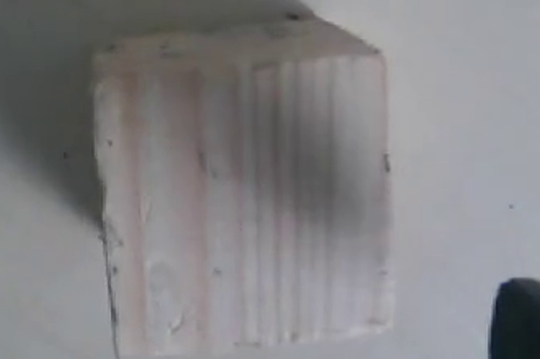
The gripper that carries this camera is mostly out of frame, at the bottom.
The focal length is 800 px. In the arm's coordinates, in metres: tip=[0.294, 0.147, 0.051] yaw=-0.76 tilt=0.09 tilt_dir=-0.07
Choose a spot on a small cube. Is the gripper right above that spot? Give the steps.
Small cube: at (240, 139)
Spot straight below the gripper: (212, 292)
Error right in the picture: about 0.004 m
Error up in the picture: about 0.027 m
Picture right, in the arm's axes = (cos(yaw), sin(yaw)) = (cos(-0.76), sin(-0.76)) = (0.725, -0.689)
Picture up, in the arm's axes = (-sin(yaw), cos(yaw)) = (0.689, 0.725)
Move = error right * picture right + error up * picture up = 0.004 * (0.725, -0.689) + 0.027 * (0.689, 0.725) = (0.022, 0.017) m
New position = tip + move = (0.294, 0.147) + (0.022, 0.017) = (0.316, 0.164) m
Length of the move = sqrt(0.022^2 + 0.017^2) = 0.028 m
Lined up (within 0.02 m)? 0.028 >= 0.02, so no
